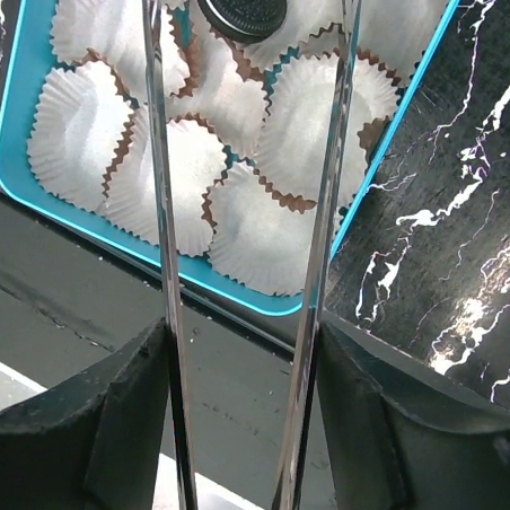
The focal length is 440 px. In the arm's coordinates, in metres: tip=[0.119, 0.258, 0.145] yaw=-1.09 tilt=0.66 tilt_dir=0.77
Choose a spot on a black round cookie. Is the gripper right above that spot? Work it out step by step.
Black round cookie: at (243, 19)
Going straight down, the gripper lands at: (289, 260)
Error right in the image ≈ -0.020 m
Error up in the image ≈ 0.123 m
Image right, in the arm's axes = (cos(yaw), sin(yaw)) = (cos(-1.09), sin(-1.09)) = (0.462, -0.887)
Image up, in the arm's axes = (-sin(yaw), cos(yaw)) = (0.887, 0.462)
Move = error right × image right + error up × image up = -0.020 × (0.462, -0.887) + 0.123 × (0.887, 0.462) = (0.100, 0.075) m
Goal = tip + move = (0.119, 0.258) + (0.100, 0.075) = (0.219, 0.333) m
Distance to move = √(0.100² + 0.075²) = 0.125 m
Lined up (within 0.02 m)? 0.125 ≥ 0.02, so no
